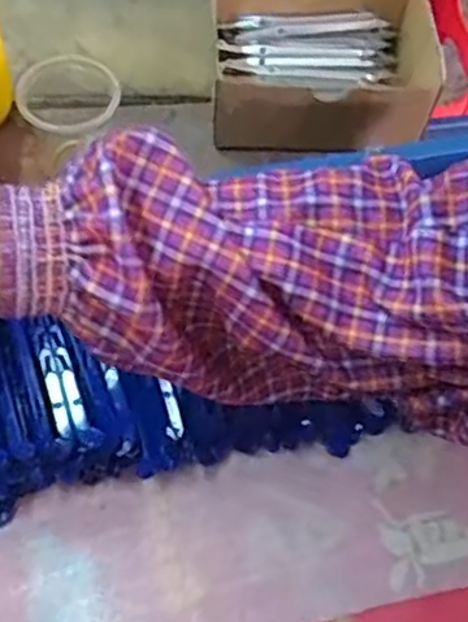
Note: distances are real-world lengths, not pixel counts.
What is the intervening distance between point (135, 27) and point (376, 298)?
412 mm

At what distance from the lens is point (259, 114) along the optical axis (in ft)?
1.797

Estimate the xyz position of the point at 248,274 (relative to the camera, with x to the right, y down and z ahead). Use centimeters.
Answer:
(0.6, -1.5, 32.0)

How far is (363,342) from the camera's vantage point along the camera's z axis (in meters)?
0.325

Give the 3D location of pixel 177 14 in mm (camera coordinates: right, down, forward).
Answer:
(-48, -251, 649)

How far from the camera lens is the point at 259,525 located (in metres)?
0.446

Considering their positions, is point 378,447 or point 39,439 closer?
point 39,439

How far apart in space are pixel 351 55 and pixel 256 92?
12.0 centimetres

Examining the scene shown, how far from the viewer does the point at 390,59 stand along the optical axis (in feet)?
2.007

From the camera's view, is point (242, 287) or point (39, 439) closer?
point (242, 287)

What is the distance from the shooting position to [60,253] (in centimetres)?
31.6

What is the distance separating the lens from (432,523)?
0.453 m

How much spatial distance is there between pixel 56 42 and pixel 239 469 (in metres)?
0.372

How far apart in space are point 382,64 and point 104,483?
38.3 centimetres

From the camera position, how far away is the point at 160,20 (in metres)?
0.647

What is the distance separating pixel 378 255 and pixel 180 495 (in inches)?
7.98

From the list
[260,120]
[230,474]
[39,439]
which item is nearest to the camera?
[39,439]

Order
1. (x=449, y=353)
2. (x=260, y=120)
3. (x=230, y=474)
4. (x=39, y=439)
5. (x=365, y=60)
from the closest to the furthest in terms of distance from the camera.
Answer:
(x=449, y=353) → (x=39, y=439) → (x=230, y=474) → (x=260, y=120) → (x=365, y=60)

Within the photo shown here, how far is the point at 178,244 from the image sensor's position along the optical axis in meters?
0.318

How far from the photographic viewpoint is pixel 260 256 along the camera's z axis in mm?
322

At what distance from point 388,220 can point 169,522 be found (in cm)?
21.6

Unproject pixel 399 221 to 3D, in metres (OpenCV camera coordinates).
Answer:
(0.070, -0.038, 0.331)

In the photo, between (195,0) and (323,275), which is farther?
(195,0)
